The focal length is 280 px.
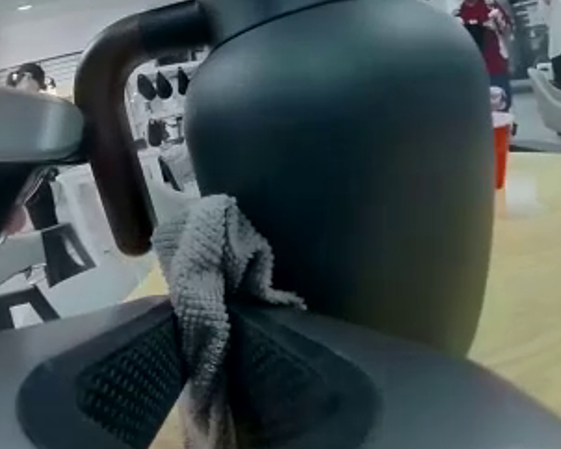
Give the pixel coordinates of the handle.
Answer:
[112,134]

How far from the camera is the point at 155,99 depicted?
2.120 meters

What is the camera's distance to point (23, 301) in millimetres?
411

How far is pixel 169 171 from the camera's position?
5.474 ft

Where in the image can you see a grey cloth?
(218,275)

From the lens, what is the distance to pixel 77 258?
3.023 feet

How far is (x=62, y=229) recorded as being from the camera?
0.830 m

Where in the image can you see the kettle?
(348, 117)

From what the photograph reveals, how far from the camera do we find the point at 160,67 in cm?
205.0
